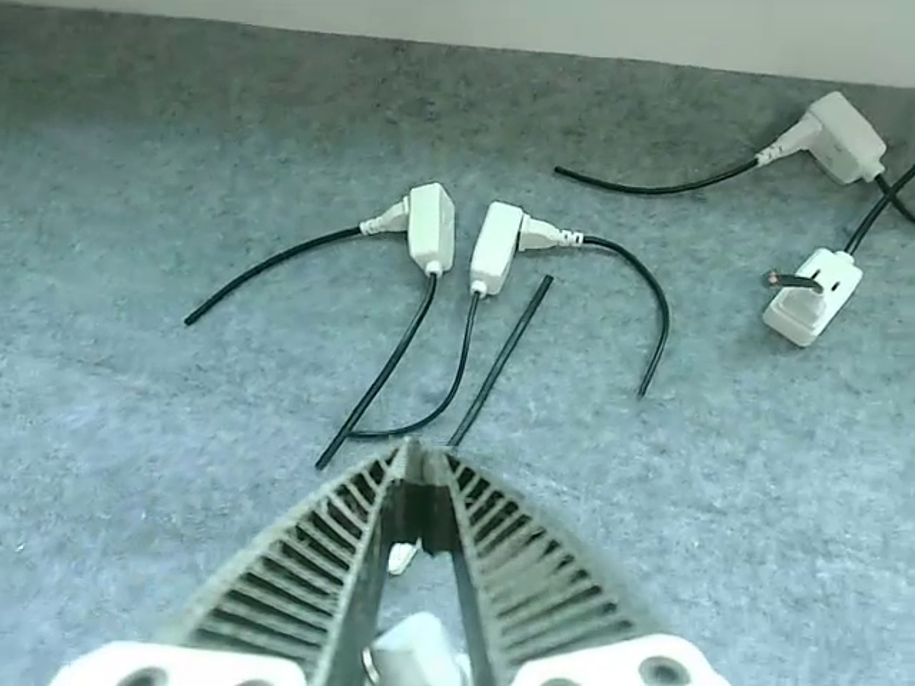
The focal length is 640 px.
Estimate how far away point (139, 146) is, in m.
0.475
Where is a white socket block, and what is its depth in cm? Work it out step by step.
Pixel: (798, 313)
Endpoints: (782, 334), (847, 255)
Span in pixels = sqrt((847 - 782)^2 + (334 - 255)^2) = 102 px
Real span ≈ 5.4 cm
Distance = focal length * real span / span in pixels = 640 * 5.4 / 102 = 33.9 cm
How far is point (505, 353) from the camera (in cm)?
37.2
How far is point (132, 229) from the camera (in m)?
0.446
